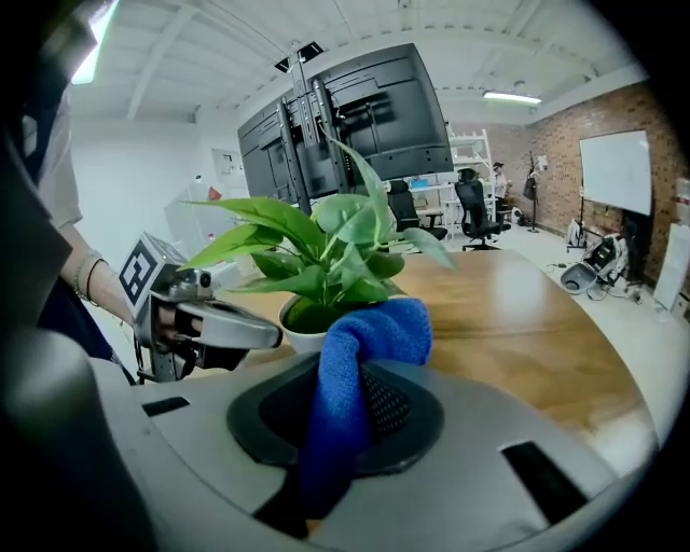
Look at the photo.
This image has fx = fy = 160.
**Question:** From where the camera sits, does the blue cloth at pixel (362, 346) lie nearer than pixel (409, 152)? Yes or no?
**Answer:** yes

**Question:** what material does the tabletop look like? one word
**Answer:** Wood

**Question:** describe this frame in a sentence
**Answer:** A gripper holds a blue cloth by a potted green plant on a wooden table, with a person holding another gripper device on the left and an office-like room behind.

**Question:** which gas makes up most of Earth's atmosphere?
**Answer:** Nitrogen

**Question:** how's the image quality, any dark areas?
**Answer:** The fisheye view is distorted and goes black around the edges, but the middle is well lit and fairly clear.

